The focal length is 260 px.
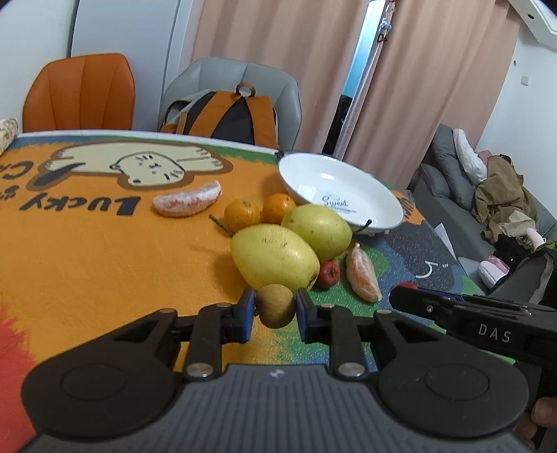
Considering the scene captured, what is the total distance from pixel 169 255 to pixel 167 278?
2.9 cm

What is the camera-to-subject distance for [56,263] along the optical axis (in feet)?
0.596

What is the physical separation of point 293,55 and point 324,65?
0.199 m

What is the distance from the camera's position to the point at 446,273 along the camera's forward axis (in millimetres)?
340

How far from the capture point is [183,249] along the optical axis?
0.248 meters

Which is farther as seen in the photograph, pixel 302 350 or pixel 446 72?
pixel 446 72

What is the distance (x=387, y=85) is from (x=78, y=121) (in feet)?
5.605

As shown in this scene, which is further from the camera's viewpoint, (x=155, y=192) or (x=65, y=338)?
(x=155, y=192)

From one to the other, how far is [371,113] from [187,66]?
1165mm

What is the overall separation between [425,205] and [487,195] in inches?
21.40

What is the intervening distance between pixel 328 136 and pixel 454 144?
44.84 inches

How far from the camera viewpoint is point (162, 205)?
0.271 m

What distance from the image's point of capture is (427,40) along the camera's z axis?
1.156 meters

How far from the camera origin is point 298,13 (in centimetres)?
106.7

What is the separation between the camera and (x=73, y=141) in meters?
0.369

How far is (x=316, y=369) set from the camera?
0.198ft

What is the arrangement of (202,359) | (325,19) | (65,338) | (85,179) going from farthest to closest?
(325,19) > (85,179) > (65,338) > (202,359)

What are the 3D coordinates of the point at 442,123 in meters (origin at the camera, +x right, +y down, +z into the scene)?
(1.377, -0.895, 1.676)

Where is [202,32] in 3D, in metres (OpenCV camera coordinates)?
(-0.409, -1.107, 1.074)

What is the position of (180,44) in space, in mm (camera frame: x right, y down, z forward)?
(-381, -742, 775)

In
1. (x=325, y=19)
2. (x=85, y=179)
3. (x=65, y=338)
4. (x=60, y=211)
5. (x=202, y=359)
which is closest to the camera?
(x=202, y=359)

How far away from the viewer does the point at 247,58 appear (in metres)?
1.224

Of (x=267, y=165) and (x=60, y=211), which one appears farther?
(x=267, y=165)
